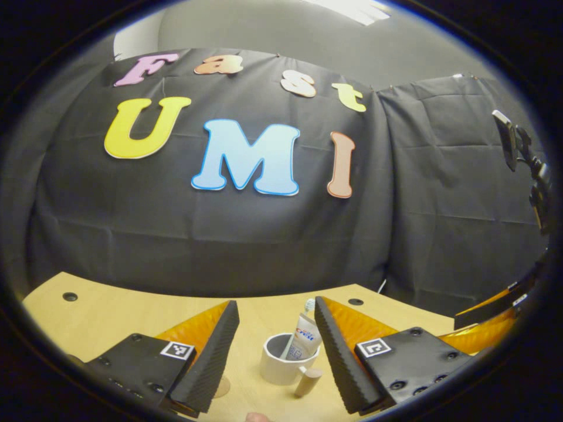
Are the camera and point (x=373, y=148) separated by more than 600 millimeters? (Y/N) Y
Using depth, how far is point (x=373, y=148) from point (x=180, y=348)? I get 1224 millimeters.
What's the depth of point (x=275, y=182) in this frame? Point (x=275, y=182) sits about 764 millimeters away.
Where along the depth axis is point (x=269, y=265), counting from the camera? 729 millimeters.
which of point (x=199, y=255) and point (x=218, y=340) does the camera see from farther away point (x=199, y=255)
